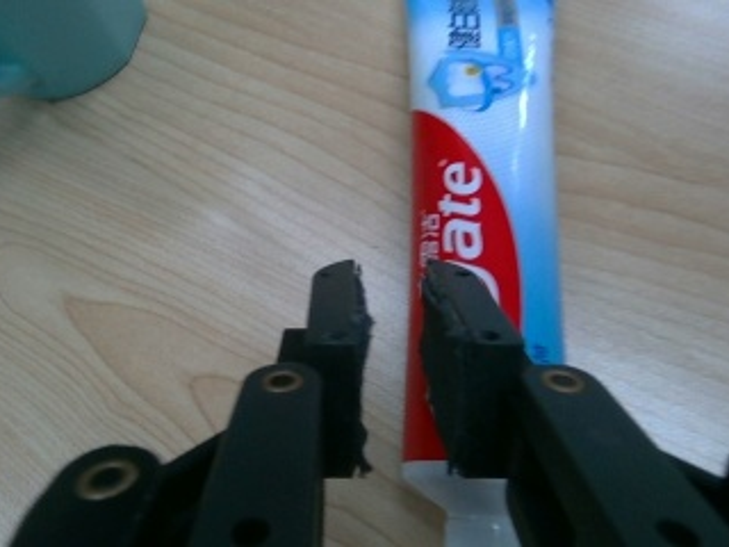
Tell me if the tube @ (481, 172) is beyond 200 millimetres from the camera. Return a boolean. False
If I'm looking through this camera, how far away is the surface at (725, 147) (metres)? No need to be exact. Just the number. 0.16
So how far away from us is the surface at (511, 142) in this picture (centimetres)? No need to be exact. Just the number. 14
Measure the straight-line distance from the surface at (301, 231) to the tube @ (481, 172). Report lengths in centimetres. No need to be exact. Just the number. 6
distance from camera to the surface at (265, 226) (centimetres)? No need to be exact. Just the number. 17
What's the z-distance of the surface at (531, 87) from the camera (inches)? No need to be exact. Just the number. 6
